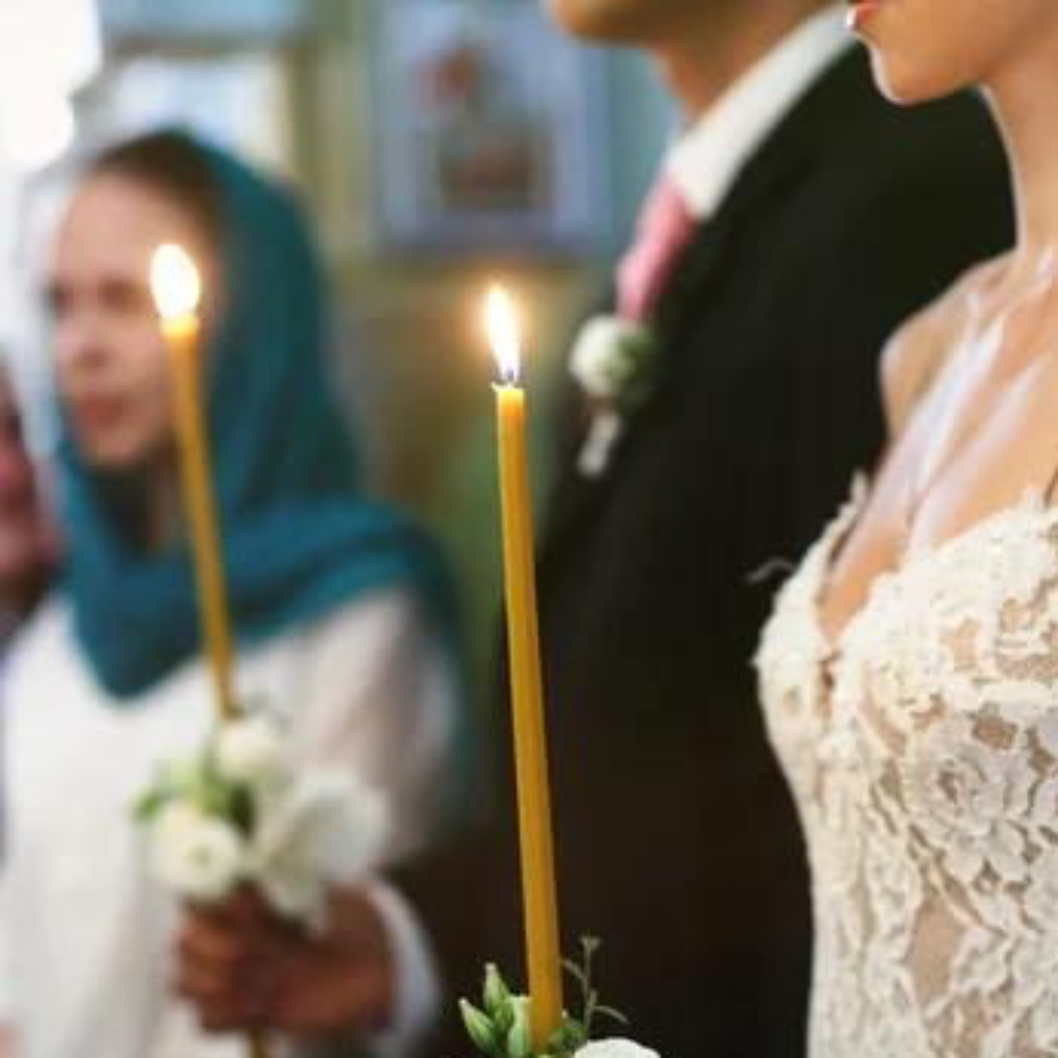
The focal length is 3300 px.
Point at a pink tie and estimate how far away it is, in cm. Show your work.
Location: (652, 249)
Opposite edges: (628, 316), (677, 188)
Apparent size = √((677 - 628)² + (316 - 188)²) = 137 px
True size ≈ 7.2 cm
Distance = focal length · true size / apparent size = 3300 · 7.2 / 137 = 173.4 cm
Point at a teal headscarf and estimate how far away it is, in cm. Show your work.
Location: (258, 472)
Opposite edges: (160, 680), (288, 197)
Apparent size = √((288 - 160)² + (680 - 197)²) = 500 px
True size ≈ 30.4 cm
Distance = focal length · true size / apparent size = 3300 · 30.4 / 500 = 200.6 cm
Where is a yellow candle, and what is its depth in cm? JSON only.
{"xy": [536, 811], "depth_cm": 117.1}
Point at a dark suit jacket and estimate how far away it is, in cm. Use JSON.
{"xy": [707, 603], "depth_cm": 162.1}
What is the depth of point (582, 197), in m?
1.946
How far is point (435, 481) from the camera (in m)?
2.026
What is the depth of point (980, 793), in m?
1.301
